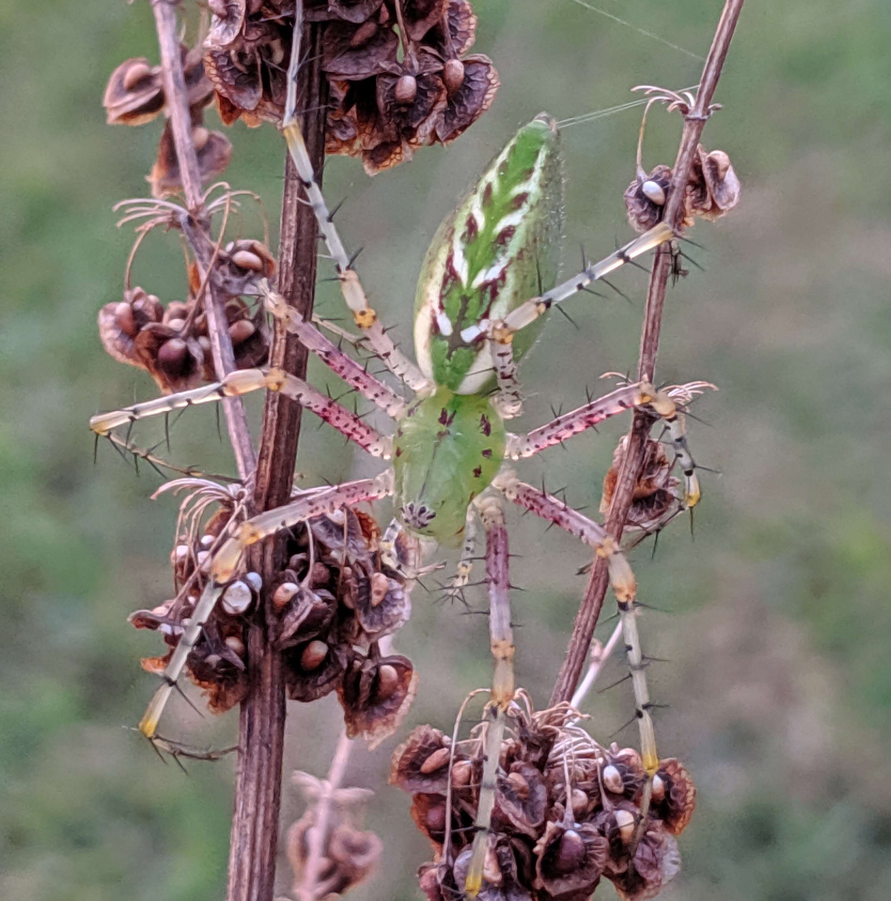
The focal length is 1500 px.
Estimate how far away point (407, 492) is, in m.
0.07
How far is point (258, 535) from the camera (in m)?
0.06
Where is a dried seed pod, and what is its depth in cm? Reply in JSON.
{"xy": [645, 487], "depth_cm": 6.8}
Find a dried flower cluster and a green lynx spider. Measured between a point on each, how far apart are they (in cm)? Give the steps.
Dried flower cluster: pixel (303, 605), depth ≈ 6.2 cm
Green lynx spider: pixel (446, 400), depth ≈ 7.5 cm
Difference across the image ≈ 1.1 cm
Depth difference = 7.5 - 6.2 = 1.3 cm
Total distance = √(difference across the image² + depth difference²) = √(1.1² + 1.3²) = 1.7 cm
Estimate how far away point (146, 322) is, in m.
0.07
